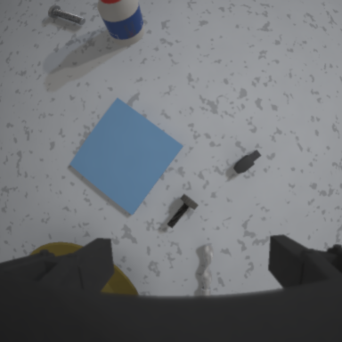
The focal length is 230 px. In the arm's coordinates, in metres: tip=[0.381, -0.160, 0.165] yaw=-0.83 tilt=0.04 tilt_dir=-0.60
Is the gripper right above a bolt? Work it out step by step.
Bolt: at (183, 209)
Where the gripper would land: (186, 217)
Error right in the picture ~ -0.003 m
Error up in the picture ~ 0.010 m
Picture right, in the arm's axes = (cos(yaw), sin(yaw)) = (cos(-0.83), sin(-0.83)) = (0.675, -0.738)
Picture up, in the arm's axes = (-sin(yaw), cos(yaw)) = (0.738, 0.675)
Move = error right * picture right + error up * picture up = -0.003 * (0.675, -0.738) + 0.010 * (0.738, 0.675) = (0.005, 0.009) m
Goal = tip + move = (0.381, -0.160) + (0.005, 0.009) = (0.386, -0.151) m
Length of the move = sqrt(0.005**2 + 0.009**2) = 0.010 m
Lined up (within 0.02 m)? 0.010 < 0.02, so yes
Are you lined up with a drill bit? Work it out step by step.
Drill bit: at (207, 270)
Where the gripper would land: (186, 217)
Error right in the picture ~ 0.021 m
Error up in the picture ~ -0.059 m
Picture right, in the arm's axes = (cos(yaw), sin(yaw)) = (cos(-0.83), sin(-0.83)) = (0.675, -0.738)
Picture up, in the arm's axes = (-sin(yaw), cos(yaw)) = (0.738, 0.675)
Move = error right * picture right + error up * picture up = 0.021 * (0.675, -0.738) + (-0.059) * (0.738, 0.675) = (-0.029, -0.055) m
Goal = tip + move = (0.381, -0.160) + (-0.029, -0.055) = (0.352, -0.215) m
Length of the move = sqrt((-0.029)**2 + (-0.055)**2) = 0.062 m
Lined up (within 0.02 m)? 0.062 >= 0.02, so no
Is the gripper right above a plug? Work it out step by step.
Plug: at (246, 162)
Where the gripper would land: (186, 217)
Error right in the picture ~ 0.063 m
Error up in the picture ~ 0.058 m
Picture right, in the arm's axes = (cos(yaw), sin(yaw)) = (cos(-0.83), sin(-0.83)) = (0.675, -0.738)
Picture up, in the arm's axes = (-sin(yaw), cos(yaw)) = (0.738, 0.675)
Move = error right * picture right + error up * picture up = 0.063 * (0.675, -0.738) + 0.058 * (0.738, 0.675) = (0.085, -0.007) m
Goal = tip + move = (0.381, -0.160) + (0.085, -0.007) = (0.466, -0.167) m
Length of the move = sqrt(0.085**2 + (-0.007)**2) = 0.085 m
Lined up (within 0.02 m)? 0.085 >= 0.02, so no
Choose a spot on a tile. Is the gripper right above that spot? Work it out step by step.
Tile: at (125, 155)
Where the gripper would land: (186, 217)
Error right in the picture ~ -0.062 m
Error up in the picture ~ 0.067 m
Picture right, in the arm's axes = (cos(yaw), sin(yaw)) = (cos(-0.83), sin(-0.83)) = (0.675, -0.738)
Picture up, in the arm's axes = (-sin(yaw), cos(yaw)) = (0.738, 0.675)
Move = error right * picture right + error up * picture up = -0.062 * (0.675, -0.738) + 0.067 * (0.738, 0.675) = (0.008, 0.091) m
Goal = tip + move = (0.381, -0.160) + (0.008, 0.091) = (0.389, -0.069) m
Length of the move = sqrt(0.008**2 + 0.091**2) = 0.091 m
Lined up (within 0.02 m)? 0.091 >= 0.02, so no
